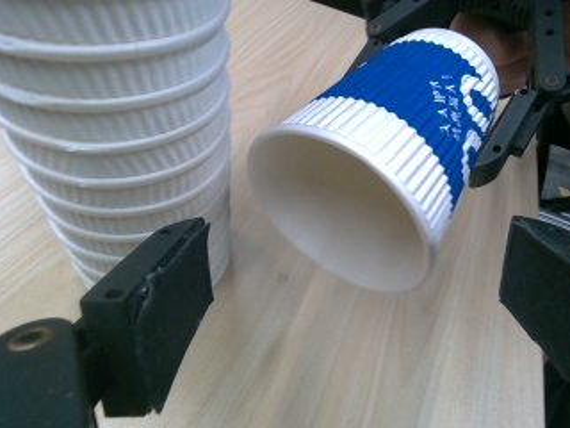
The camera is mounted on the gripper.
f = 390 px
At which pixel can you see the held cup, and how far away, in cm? <387, 152>, 11 cm
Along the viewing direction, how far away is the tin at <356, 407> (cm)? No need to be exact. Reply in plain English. I can't tell, because I don't see any tin.
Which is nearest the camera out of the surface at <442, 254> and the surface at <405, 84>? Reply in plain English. In the depth comparison of the surface at <442, 254> and the surface at <405, 84>, the closer one is the surface at <405, 84>.
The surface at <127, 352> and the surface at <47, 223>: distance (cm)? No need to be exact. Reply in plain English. The distance of the surface at <127, 352> from the surface at <47, 223> is about 20 cm.
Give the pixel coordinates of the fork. I don't see any fork in this image.
